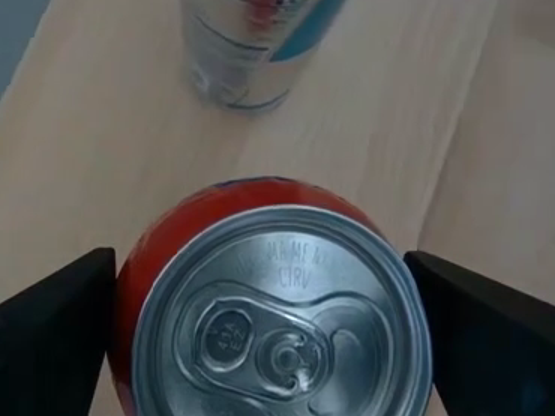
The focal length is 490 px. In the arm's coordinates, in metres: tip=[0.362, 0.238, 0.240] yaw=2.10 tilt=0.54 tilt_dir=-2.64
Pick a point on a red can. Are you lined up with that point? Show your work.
Red can: pixel (240, 263)
Spot straight below the gripper: (273, 277)
Gap right in the picture: about -0.008 m
Gap up in the picture: about 0.002 m
Picture right, in the arm's axes = (cos(yaw), sin(yaw)) = (cos(2.10), sin(2.10)) = (-0.505, 0.863)
Picture up, in the arm's axes = (-sin(yaw), cos(yaw)) = (-0.863, -0.505)
Move = gap right * picture right + gap up * picture up = -0.008 * (-0.505, 0.863) + 0.002 * (-0.863, -0.505) = (0.002, -0.008) m
Goal = tip + move = (0.362, 0.238) + (0.002, -0.008) = (0.364, 0.230) m
Distance to move = sqrt(0.002^2 + (-0.008)^2) = 0.008 m
Lined up (within 0.02 m)? 0.008 < 0.02, so yes
